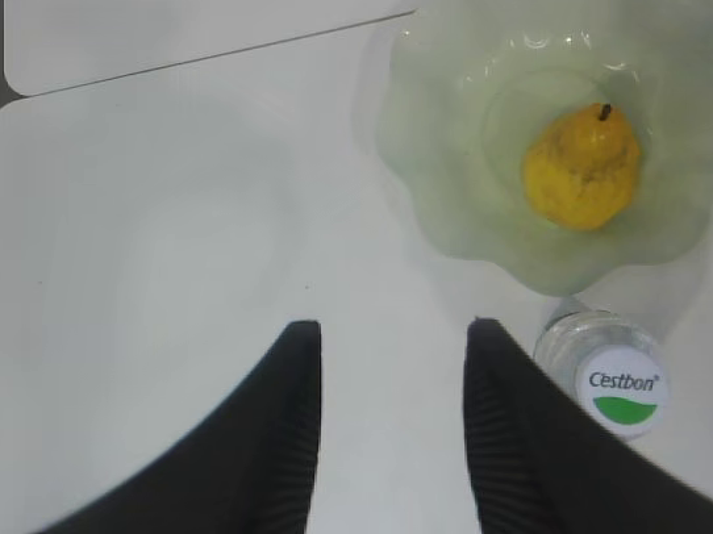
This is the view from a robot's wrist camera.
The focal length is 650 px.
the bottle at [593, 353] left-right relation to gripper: right
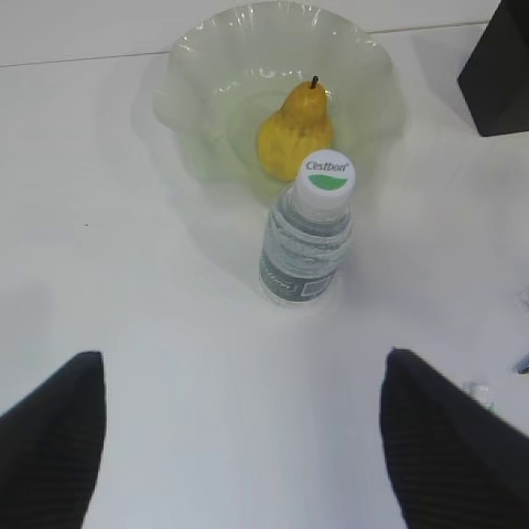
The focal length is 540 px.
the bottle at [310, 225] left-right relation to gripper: right
